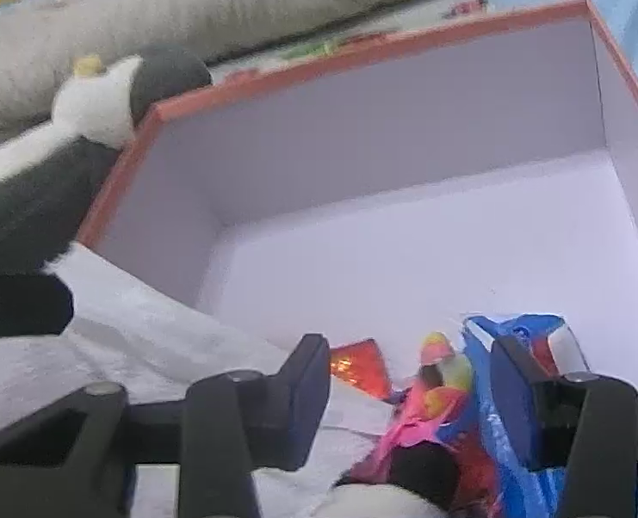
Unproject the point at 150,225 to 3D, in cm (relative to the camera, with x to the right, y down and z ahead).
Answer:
(-11.2, -2.0, 41.1)

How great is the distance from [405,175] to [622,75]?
0.186 metres

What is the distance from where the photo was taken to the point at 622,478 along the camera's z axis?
6.4cm

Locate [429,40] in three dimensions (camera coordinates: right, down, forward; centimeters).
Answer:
(6.6, -13.5, 37.2)

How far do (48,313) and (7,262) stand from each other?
32.5 cm

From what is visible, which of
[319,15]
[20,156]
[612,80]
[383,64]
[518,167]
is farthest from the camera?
[319,15]

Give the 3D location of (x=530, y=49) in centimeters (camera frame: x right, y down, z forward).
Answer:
(12.8, -12.8, 36.1)

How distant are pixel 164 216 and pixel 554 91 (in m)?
0.273

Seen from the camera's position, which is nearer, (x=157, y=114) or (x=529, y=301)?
(x=529, y=301)

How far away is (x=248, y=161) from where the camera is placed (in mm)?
453

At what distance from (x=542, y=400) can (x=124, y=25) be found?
0.704m

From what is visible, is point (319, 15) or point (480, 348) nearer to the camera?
point (480, 348)

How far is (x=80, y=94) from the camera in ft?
1.716

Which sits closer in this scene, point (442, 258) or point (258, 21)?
point (442, 258)

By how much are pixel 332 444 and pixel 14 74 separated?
2.173 ft

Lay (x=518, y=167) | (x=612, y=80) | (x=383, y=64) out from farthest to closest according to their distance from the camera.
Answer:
(x=518, y=167) > (x=383, y=64) > (x=612, y=80)

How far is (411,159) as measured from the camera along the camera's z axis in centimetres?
43.5

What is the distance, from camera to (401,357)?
358 millimetres

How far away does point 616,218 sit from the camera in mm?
361

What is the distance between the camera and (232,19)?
2.161 feet

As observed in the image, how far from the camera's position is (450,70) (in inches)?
15.03

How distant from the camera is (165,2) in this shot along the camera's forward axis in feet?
2.203

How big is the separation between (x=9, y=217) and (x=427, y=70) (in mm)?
328
